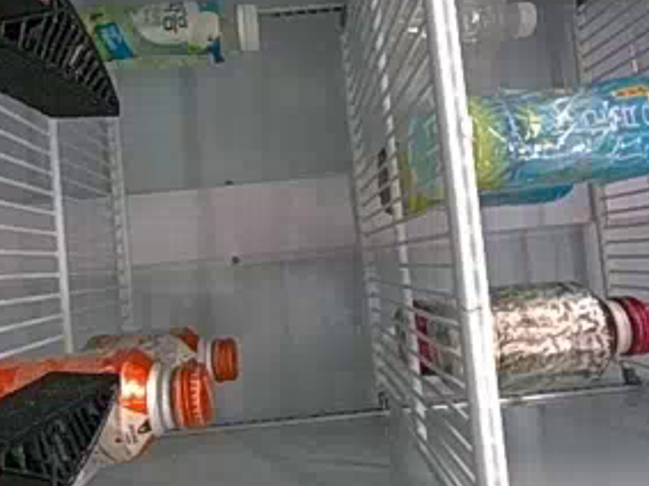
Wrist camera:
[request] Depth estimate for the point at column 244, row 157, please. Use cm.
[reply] 59.2 cm
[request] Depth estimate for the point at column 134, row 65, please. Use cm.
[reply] 44.5 cm
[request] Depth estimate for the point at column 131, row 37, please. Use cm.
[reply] 41.8 cm
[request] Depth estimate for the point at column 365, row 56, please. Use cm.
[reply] 48.5 cm
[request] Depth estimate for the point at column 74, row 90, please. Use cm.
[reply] 15.1 cm
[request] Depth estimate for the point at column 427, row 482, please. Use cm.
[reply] 38.6 cm
